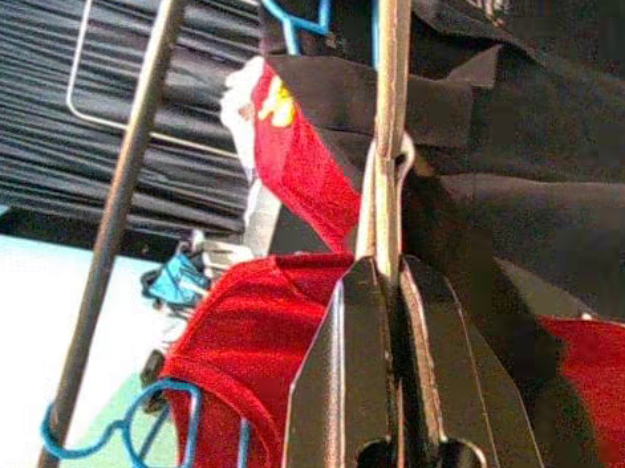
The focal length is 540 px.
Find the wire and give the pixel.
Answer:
[406, 154]

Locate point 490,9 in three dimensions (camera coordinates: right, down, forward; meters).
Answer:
(0.169, -0.213, 0.491)

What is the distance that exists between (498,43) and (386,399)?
424 millimetres

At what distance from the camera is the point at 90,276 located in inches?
18.32

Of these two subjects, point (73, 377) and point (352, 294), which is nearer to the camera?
point (352, 294)

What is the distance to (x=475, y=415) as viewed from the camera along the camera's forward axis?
0.221 feet

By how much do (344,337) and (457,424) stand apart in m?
0.020

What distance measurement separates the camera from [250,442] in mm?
504

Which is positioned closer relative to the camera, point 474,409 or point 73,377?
point 474,409

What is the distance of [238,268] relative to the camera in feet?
1.924

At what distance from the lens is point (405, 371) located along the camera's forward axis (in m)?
0.082

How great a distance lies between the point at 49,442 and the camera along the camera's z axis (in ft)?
1.560

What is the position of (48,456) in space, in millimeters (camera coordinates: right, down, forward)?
(-226, 191, 489)

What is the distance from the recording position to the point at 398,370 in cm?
8.5

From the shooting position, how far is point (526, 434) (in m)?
0.066

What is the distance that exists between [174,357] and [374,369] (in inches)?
18.46
